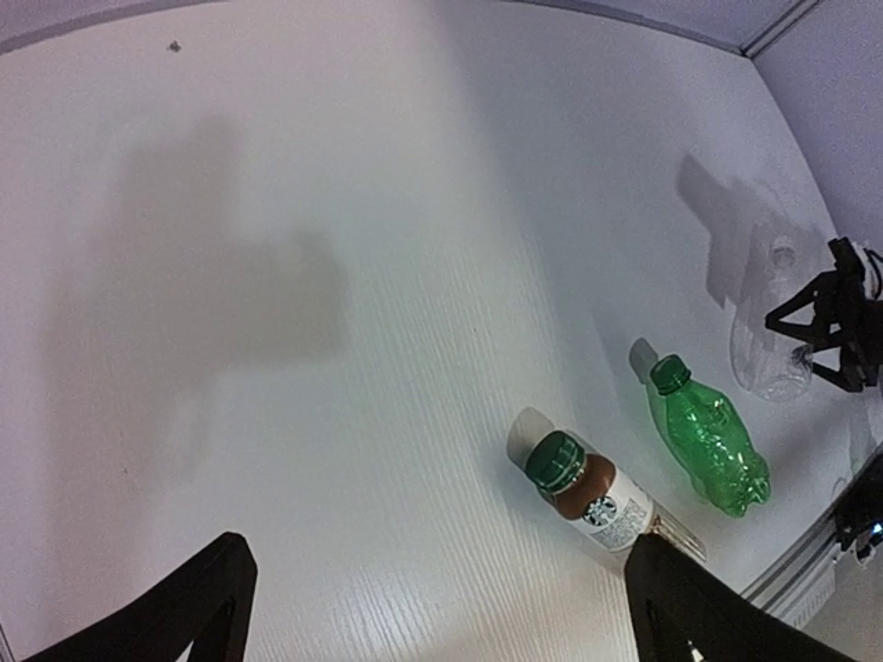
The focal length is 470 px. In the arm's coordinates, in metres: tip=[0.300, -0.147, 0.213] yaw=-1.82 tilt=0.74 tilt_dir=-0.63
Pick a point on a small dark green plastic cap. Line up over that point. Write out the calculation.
Small dark green plastic cap: pixel (556, 461)
Spot straight below the gripper: (333, 480)
Error right in the image ≈ 0.138 m
Error up in the image ≈ 0.012 m
Image right, in the arm's axes = (cos(yaw), sin(yaw)) = (cos(-1.82), sin(-1.82)) = (-0.247, -0.969)
Image up, in the arm's axes = (-sin(yaw), cos(yaw)) = (0.969, -0.247)
Move = error right * image right + error up * image up = 0.138 * (-0.247, -0.969) + 0.012 * (0.969, -0.247) = (-0.022, -0.137) m
New position = tip + move = (0.300, -0.147) + (-0.022, -0.137) = (0.278, -0.284) m
Distance to move = sqrt((-0.022)^2 + (-0.137)^2) = 0.139 m
Lined up already (within 0.02 m)? 0.139 >= 0.02, so no
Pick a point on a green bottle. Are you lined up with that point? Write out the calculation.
Green bottle: pixel (700, 426)
Spot straight below the gripper: (333, 480)
Error right in the image ≈ 0.277 m
Error up in the image ≈ 0.029 m
Image right, in the arm's axes = (cos(yaw), sin(yaw)) = (cos(-1.82), sin(-1.82)) = (-0.247, -0.969)
Image up, in the arm's axes = (-sin(yaw), cos(yaw)) = (0.969, -0.247)
Move = error right * image right + error up * image up = 0.277 * (-0.247, -0.969) + 0.029 * (0.969, -0.247) = (-0.040, -0.276) m
New position = tip + move = (0.300, -0.147) + (-0.040, -0.276) = (0.260, -0.423) m
Distance to move = sqrt((-0.040)^2 + (-0.276)^2) = 0.279 m
Lined up (within 0.02 m)? 0.279 >= 0.02, so no
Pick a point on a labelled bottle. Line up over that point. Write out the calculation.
Labelled bottle: pixel (584, 486)
Spot straight below the gripper: (333, 480)
Error right in the image ≈ 0.156 m
Error up in the image ≈ -0.006 m
Image right, in the arm's axes = (cos(yaw), sin(yaw)) = (cos(-1.82), sin(-1.82)) = (-0.247, -0.969)
Image up, in the arm's axes = (-sin(yaw), cos(yaw)) = (0.969, -0.247)
Move = error right * image right + error up * image up = 0.156 * (-0.247, -0.969) + (-0.006) * (0.969, -0.247) = (-0.044, -0.150) m
New position = tip + move = (0.300, -0.147) + (-0.044, -0.150) = (0.256, -0.297) m
Distance to move = sqrt((-0.044)^2 + (-0.150)^2) = 0.156 m
Lined up already (within 0.02 m)? 0.156 >= 0.02, so no
